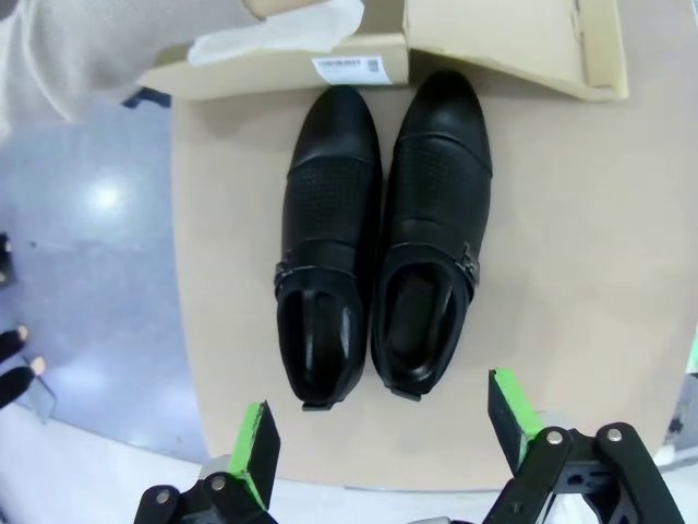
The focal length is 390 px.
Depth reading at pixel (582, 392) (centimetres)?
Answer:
37.4
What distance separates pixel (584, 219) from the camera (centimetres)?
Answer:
33.4
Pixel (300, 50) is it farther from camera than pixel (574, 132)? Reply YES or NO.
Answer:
NO.
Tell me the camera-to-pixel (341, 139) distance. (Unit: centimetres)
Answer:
31.3
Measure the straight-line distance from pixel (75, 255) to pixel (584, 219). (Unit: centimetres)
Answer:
179.2
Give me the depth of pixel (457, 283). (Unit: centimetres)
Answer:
28.3
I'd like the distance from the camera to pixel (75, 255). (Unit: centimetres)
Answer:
140.2
